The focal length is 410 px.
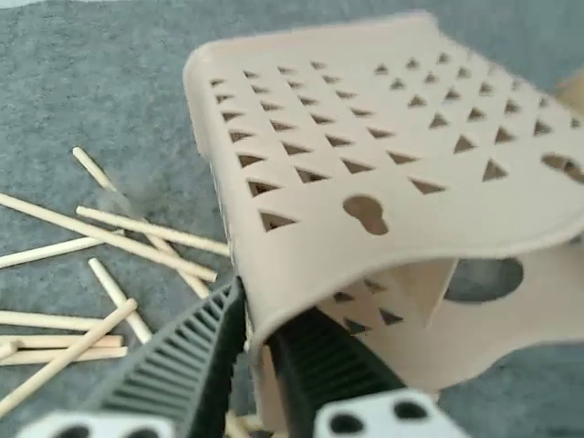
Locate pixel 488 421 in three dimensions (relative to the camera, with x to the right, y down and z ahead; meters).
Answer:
(0.091, 0.092, 0.190)

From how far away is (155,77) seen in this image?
0.319 m

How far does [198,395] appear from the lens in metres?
0.082

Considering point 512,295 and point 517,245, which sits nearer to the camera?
point 517,245

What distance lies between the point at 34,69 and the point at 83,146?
0.107m

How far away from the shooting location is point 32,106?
307 mm

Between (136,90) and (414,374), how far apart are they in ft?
0.891

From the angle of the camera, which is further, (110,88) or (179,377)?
(110,88)

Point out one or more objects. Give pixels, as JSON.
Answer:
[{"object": "basket", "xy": [383, 147]}]

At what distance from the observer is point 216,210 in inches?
9.80

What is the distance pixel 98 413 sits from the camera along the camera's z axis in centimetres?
7.5

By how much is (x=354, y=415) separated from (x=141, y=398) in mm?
41

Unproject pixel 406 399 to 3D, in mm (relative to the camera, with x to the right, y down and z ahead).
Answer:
(21, 33, 77)

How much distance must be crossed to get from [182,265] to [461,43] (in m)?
0.280

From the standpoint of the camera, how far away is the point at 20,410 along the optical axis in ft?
0.621

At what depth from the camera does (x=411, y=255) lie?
0.100m

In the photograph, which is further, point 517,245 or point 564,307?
point 564,307

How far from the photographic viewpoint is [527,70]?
0.314m
